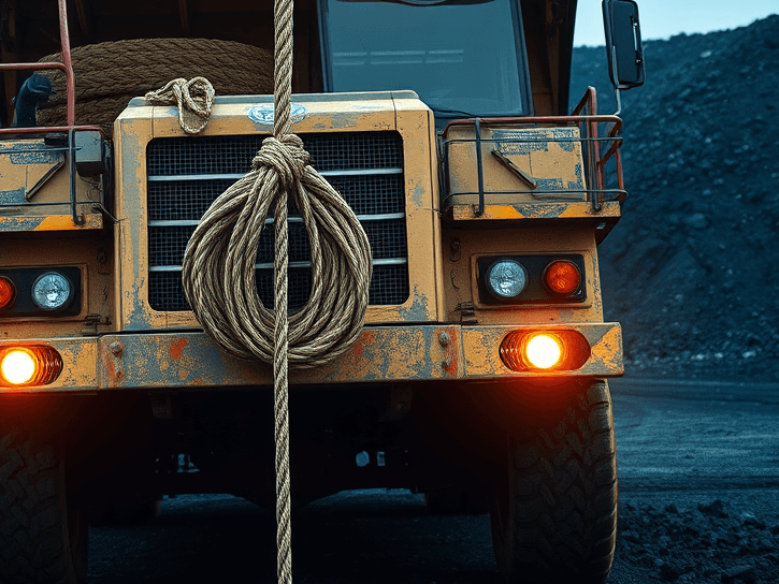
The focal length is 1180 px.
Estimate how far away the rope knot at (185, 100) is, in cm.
460.5
